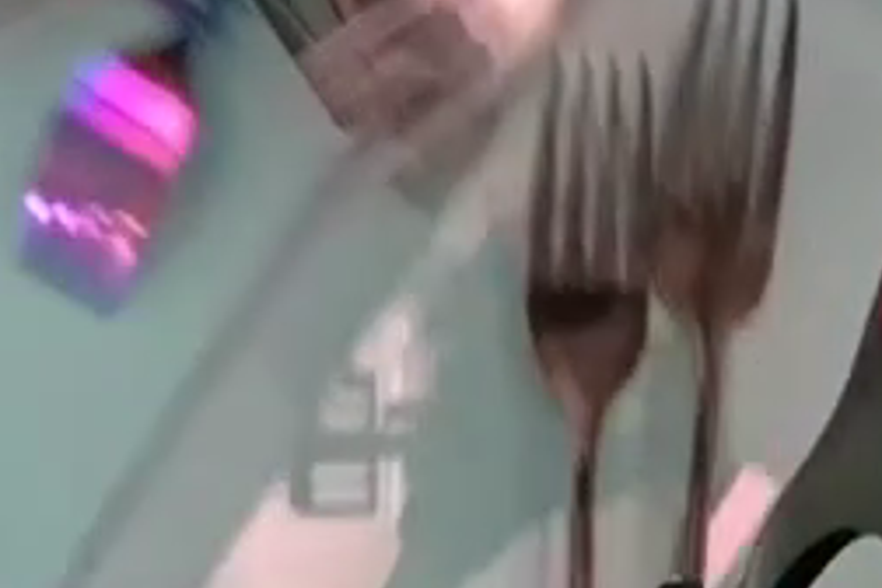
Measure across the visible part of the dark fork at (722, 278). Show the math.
Real size ≈ 2.4 cm
Edges: (657, 270), (764, 284)
Size in pixels = √((764 − 657)² + (284 − 270)²) = 108 px
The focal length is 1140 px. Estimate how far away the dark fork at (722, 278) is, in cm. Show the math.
Distance = focal length × real size ÷ size in pixels = 1140 × 2.4 ÷ 108 = 25.3 cm
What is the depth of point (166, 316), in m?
0.230
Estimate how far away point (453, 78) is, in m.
0.231
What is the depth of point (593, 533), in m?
0.245
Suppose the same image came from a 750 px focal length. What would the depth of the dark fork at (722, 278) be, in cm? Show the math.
Distance = focal length × real size ÷ size in pixels = 750 × 2.4 ÷ 108 = 16.7 cm
